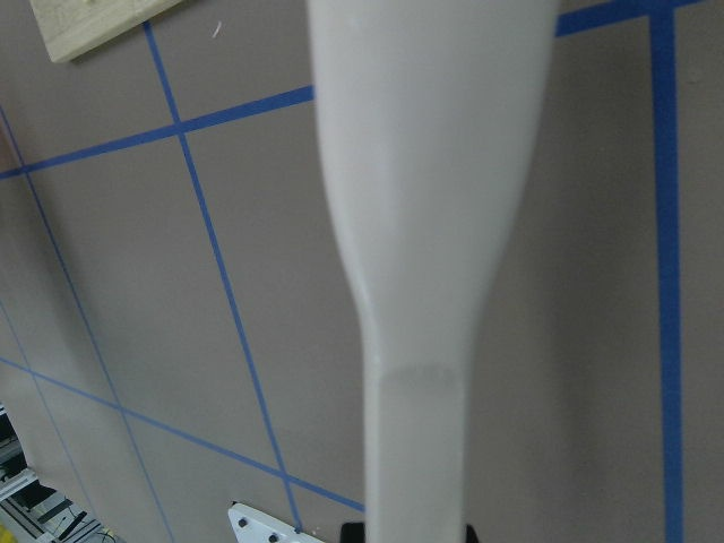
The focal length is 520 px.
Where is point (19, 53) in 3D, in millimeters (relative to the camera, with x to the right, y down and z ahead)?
(-413, -260, 625)

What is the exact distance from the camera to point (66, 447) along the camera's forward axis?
3.861 feet

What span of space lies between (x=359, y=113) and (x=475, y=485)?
14.65 inches

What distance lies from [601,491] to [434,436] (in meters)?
0.291

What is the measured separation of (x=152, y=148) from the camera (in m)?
0.524

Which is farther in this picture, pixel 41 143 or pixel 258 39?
pixel 41 143

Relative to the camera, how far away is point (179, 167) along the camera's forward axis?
0.508 meters

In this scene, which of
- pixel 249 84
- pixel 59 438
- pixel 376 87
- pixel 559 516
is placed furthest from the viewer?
pixel 59 438

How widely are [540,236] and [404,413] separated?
0.716 ft

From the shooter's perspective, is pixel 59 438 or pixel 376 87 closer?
pixel 376 87

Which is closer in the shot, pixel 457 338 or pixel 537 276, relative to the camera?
pixel 457 338

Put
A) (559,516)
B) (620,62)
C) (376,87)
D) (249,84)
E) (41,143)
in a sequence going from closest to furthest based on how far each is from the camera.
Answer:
(376,87) < (620,62) < (559,516) < (249,84) < (41,143)

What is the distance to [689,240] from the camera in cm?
26.1

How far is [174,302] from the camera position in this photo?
0.615m

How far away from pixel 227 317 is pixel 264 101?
24.3 centimetres

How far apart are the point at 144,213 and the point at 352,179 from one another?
514 mm

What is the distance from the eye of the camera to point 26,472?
58.48 inches

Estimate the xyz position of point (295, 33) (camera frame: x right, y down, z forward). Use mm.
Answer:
(-47, -164, 363)

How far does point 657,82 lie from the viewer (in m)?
0.245

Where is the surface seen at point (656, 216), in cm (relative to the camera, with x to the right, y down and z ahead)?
(14.9, -2.7, 26.6)

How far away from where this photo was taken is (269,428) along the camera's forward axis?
0.584 meters

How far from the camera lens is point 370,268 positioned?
12.8cm

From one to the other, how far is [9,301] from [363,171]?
1141 millimetres
